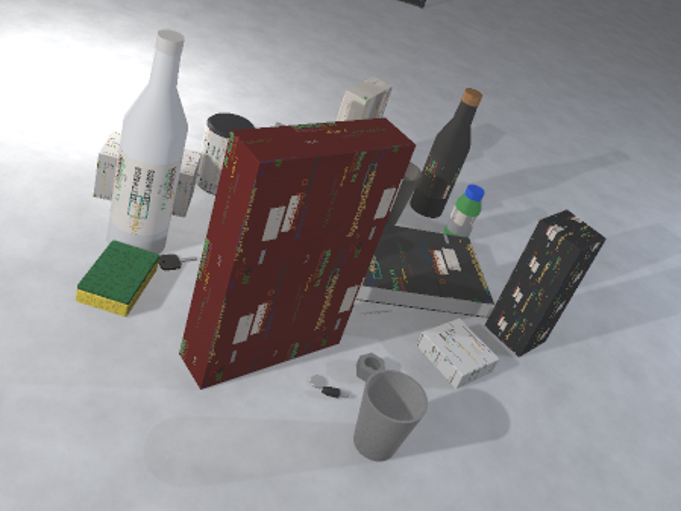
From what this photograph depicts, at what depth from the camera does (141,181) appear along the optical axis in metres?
0.887

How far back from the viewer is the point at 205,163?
1.089 meters

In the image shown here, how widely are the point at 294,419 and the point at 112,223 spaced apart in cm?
34.6

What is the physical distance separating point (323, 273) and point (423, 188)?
44.6cm

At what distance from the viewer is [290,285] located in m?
0.798

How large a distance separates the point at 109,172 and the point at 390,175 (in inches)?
17.41

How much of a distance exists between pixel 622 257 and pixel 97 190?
0.914 metres

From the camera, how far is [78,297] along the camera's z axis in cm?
87.3

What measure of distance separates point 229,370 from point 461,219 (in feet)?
1.644

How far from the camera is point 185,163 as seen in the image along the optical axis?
40.61 inches

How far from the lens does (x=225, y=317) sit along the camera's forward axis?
2.521 feet

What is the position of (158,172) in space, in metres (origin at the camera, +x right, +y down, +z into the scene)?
(-0.220, -0.102, 0.883)

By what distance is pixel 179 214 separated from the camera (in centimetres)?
105.2

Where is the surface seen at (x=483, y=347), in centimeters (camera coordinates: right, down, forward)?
(19.1, 12.3, 97.4)

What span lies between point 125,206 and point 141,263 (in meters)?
0.073

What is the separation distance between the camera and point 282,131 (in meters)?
0.704

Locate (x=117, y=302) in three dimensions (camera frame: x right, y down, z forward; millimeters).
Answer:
(-259, 53, 869)

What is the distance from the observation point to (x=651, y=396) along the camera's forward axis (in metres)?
1.033
